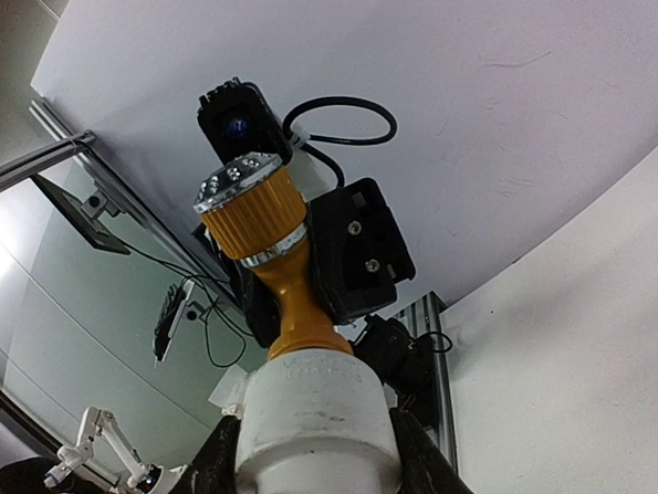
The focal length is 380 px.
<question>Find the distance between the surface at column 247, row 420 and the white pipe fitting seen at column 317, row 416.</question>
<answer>About 0.019 m.</answer>
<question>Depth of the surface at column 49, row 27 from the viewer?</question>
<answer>About 0.855 m.</answer>
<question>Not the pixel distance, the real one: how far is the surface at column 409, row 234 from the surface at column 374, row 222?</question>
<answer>About 0.479 m.</answer>
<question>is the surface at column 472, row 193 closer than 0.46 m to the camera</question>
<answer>No.</answer>
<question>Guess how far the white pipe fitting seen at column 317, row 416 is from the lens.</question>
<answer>About 0.073 m.</answer>
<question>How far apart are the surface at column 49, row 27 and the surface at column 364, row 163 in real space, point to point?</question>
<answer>About 1.144 m.</answer>
